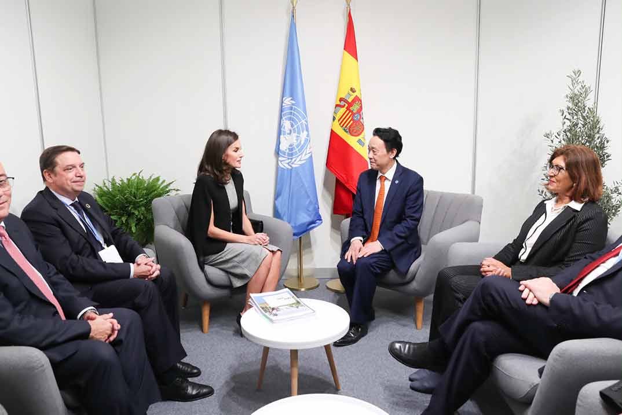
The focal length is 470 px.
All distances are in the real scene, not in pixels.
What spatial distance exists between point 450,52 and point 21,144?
3612mm

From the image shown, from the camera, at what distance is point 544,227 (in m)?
2.70

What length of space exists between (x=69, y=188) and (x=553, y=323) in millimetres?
2498

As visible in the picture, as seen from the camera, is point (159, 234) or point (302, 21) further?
point (302, 21)

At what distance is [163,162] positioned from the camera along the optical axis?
4406mm

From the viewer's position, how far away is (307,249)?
464 centimetres

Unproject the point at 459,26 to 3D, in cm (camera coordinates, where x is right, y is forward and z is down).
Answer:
(138, 433, -168)

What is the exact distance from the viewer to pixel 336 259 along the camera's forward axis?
464cm

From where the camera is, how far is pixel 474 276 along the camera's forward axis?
9.19ft

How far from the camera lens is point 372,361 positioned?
301 centimetres

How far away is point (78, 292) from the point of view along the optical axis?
2375 mm

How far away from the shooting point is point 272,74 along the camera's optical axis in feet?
14.3

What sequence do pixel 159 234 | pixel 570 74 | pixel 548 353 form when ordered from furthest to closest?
pixel 570 74
pixel 159 234
pixel 548 353

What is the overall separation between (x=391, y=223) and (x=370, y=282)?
516mm

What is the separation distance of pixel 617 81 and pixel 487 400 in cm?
288

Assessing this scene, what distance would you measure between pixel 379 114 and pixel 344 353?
233 cm

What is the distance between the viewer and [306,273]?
185 inches

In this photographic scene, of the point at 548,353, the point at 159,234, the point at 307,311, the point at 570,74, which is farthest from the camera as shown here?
the point at 570,74

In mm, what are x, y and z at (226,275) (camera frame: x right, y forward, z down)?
(-601, 3334, 488)

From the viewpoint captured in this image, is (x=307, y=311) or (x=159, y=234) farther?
(x=159, y=234)

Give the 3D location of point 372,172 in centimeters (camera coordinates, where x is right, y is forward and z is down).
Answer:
(49, 373, -28)

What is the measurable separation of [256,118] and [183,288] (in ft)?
6.01
